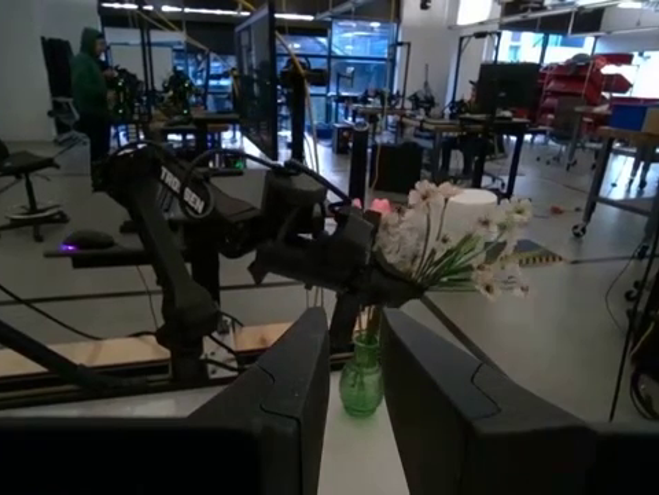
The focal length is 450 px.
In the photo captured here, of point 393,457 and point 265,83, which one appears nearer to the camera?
point 393,457

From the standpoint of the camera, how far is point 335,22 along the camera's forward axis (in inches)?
216.83

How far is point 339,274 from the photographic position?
54.5cm

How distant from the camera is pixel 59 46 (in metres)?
5.072

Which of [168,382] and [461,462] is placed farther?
[168,382]

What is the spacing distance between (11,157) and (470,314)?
3520mm

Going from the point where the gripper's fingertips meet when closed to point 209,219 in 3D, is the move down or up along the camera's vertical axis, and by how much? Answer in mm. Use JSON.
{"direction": "up", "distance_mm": 56}

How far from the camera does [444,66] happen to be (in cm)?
581.7

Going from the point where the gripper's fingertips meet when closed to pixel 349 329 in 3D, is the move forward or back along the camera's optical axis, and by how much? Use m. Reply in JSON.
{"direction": "forward", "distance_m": 0.417}

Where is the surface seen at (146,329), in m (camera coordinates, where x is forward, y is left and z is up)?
(2.316, 0.967, -0.431)

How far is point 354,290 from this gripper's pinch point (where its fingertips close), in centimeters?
43.6

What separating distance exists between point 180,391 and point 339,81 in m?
5.495

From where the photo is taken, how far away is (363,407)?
69.4cm

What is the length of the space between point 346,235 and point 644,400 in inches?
90.44

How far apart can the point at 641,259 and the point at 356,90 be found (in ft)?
12.014

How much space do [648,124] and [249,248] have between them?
13.024ft

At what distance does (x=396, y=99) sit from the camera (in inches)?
227.16

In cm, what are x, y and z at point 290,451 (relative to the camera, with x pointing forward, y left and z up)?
(6.2, 0.6, -2.9)

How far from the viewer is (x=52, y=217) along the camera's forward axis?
355.5 centimetres

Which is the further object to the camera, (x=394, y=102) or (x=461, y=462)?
(x=394, y=102)

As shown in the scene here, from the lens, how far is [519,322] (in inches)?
109.06

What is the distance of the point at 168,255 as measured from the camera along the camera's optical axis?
2.237 ft

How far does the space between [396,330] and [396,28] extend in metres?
6.199

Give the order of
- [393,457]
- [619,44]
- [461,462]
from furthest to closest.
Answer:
[619,44] > [393,457] > [461,462]

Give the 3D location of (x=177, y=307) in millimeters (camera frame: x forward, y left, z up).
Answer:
(675, 232, -91)

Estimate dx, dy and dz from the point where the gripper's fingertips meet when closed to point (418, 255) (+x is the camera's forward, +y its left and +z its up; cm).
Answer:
(43.3, -9.9, 1.0)

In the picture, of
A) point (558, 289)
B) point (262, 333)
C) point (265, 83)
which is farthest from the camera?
point (558, 289)
